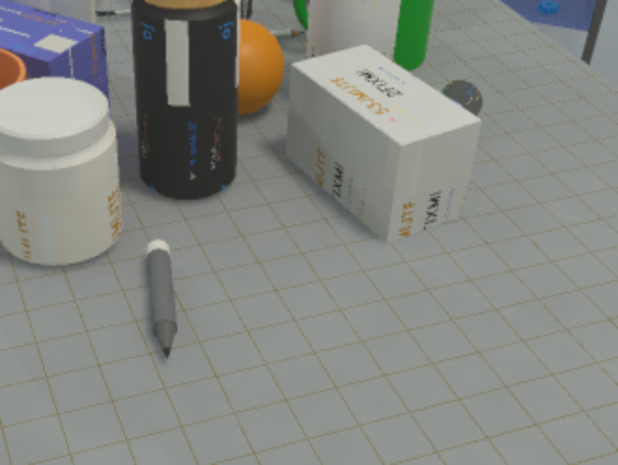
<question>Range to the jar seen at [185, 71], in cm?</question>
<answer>Approximately 60.5 cm.</answer>
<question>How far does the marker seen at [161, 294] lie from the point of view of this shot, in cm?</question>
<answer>The marker seen at [161, 294] sits about 56.2 cm away.</answer>
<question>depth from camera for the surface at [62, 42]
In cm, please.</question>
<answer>Depth: 68.3 cm.</answer>
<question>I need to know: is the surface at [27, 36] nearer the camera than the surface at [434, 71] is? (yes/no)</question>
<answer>Yes</answer>
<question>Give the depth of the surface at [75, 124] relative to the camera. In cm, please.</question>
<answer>Approximately 55.5 cm.</answer>
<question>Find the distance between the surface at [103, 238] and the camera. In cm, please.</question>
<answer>The camera is 59.9 cm from the surface at [103, 238].</answer>
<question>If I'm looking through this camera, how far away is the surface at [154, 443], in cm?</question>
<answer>Looks like 48.8 cm.</answer>
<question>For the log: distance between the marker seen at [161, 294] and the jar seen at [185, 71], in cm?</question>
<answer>Close to 14.1 cm.</answer>
